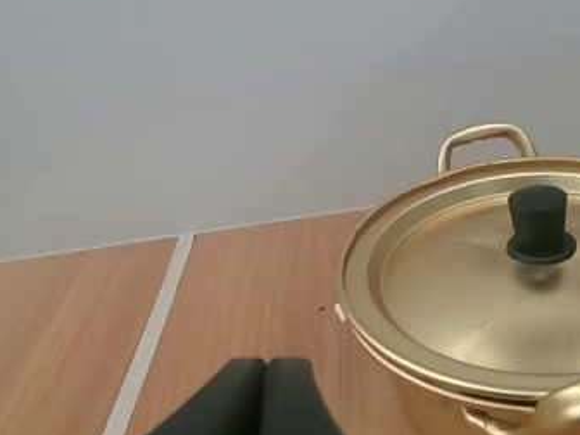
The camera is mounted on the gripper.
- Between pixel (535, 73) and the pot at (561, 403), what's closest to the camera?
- The pot at (561, 403).
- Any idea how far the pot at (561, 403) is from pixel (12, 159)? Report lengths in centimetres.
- Approx. 42.6 cm.
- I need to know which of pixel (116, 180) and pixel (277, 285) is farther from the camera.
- Pixel (116, 180).
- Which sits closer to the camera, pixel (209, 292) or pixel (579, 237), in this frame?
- Pixel (579, 237).
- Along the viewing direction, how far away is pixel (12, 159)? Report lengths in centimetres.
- Approx. 49.6 cm.
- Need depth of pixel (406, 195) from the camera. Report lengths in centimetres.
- Approx. 33.9 cm.
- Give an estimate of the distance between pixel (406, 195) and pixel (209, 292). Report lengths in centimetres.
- Approx. 16.2 cm.
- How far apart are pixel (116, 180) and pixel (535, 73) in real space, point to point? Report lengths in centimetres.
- Approx. 30.4 cm.
